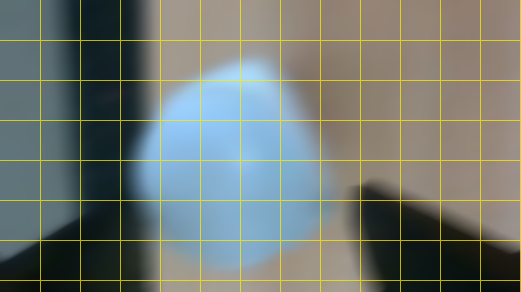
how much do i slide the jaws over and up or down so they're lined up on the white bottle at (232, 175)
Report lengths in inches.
Left 0.2 inches, up 0.6 inches
